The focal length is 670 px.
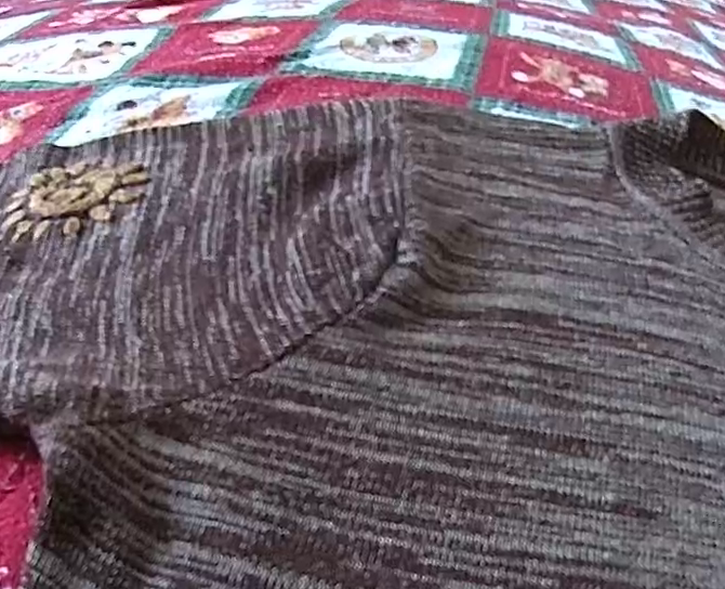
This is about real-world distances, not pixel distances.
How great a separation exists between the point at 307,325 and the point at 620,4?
584 millimetres

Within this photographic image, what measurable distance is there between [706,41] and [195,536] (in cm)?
59.2

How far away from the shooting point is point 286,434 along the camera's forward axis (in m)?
0.139

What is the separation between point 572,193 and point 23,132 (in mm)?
251

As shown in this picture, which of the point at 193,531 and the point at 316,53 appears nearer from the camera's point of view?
the point at 193,531

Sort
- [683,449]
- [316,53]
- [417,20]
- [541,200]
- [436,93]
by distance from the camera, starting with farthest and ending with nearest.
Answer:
1. [417,20]
2. [316,53]
3. [436,93]
4. [541,200]
5. [683,449]

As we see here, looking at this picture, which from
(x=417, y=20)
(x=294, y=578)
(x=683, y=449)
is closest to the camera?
(x=294, y=578)

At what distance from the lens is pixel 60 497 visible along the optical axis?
4.63 inches

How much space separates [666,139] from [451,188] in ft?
0.355

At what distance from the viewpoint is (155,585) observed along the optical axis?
109 millimetres

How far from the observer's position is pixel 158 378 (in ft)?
0.492

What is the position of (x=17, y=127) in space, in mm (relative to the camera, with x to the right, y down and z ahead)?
(-170, -94, 297)

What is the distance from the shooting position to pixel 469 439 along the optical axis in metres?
0.140

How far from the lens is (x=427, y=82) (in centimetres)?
31.3

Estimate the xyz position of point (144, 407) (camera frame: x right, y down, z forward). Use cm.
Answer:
(-4.8, 2.3, 14.0)

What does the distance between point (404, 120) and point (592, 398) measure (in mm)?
138

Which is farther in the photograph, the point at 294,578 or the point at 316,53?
the point at 316,53

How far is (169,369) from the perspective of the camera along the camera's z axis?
0.502 ft

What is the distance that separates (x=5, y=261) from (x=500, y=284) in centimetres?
15.5

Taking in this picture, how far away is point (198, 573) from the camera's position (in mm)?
111

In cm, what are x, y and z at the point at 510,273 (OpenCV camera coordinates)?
(4.2, -0.7, 19.0)

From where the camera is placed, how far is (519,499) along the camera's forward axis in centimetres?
12.8

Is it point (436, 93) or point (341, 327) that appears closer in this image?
point (341, 327)
